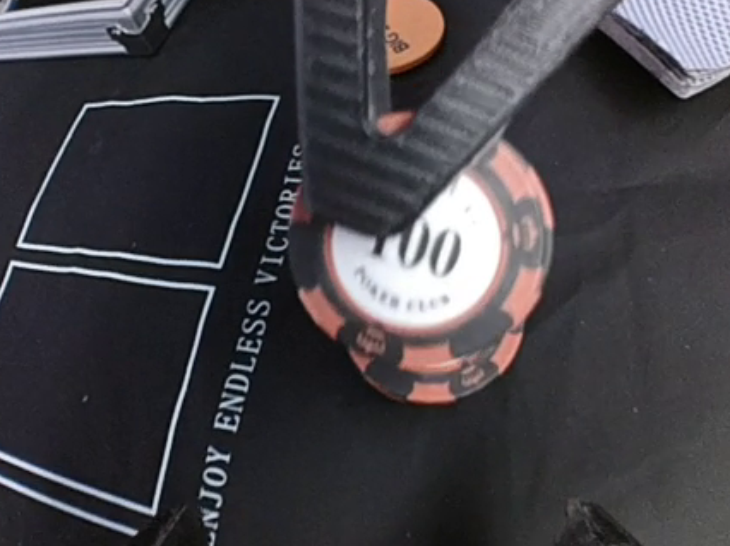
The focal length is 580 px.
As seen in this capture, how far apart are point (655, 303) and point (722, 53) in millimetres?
84

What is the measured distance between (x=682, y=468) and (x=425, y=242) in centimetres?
9.9

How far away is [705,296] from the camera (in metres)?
0.145

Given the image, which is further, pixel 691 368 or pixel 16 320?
pixel 16 320

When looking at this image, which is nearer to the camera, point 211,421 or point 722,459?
point 722,459

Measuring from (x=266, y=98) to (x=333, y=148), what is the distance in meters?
0.138

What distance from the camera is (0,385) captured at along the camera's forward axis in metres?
0.174

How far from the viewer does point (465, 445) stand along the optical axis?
0.142 metres

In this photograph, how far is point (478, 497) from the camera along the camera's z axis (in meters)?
0.136

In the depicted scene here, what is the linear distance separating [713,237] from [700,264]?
1.1cm

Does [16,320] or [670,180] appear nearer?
[670,180]

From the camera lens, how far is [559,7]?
0.224 feet

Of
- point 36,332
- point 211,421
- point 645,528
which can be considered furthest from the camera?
point 36,332

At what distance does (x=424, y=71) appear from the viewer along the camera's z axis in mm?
198

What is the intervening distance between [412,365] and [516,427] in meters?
0.062

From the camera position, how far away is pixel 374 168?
81 millimetres

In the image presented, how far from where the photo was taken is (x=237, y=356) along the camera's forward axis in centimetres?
16.4

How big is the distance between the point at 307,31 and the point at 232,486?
119mm

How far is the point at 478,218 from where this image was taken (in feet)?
0.274

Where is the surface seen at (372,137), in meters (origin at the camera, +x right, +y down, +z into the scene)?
(0.001, -0.019, 0.079)

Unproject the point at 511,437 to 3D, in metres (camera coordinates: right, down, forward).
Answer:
(0.037, 0.042, 0.141)

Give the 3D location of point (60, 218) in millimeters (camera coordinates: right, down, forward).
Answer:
(-116, -20, 201)

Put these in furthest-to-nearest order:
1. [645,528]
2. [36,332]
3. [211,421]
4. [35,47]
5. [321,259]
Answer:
[35,47], [36,332], [211,421], [645,528], [321,259]
